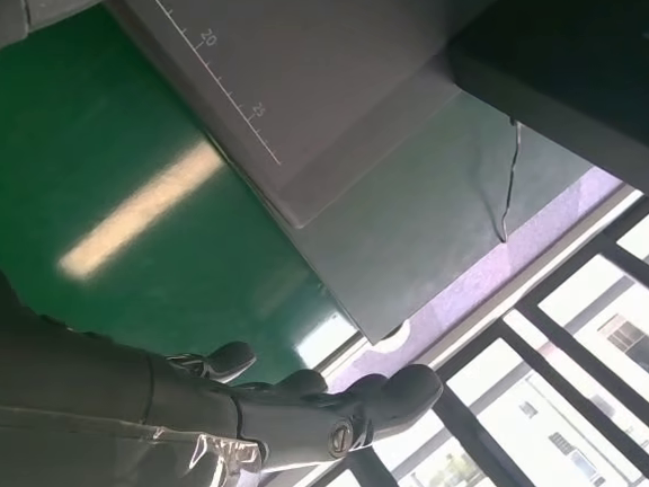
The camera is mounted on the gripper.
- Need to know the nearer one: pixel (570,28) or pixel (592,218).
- Between pixel (592,218) and pixel (570,28), the nearer to the camera turns out to be pixel (570,28).
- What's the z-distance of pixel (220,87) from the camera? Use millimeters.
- Pixel (220,87) sits 247 mm from the camera.
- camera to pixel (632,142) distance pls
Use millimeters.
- The camera sees pixel (632,142) at a depth of 239 mm.
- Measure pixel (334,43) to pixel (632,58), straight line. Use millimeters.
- The 3D distance between pixel (334,43) and pixel (632,58) comes to 155 mm.
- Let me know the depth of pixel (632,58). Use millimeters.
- The z-distance from the camera to pixel (632,58) is 257 mm.
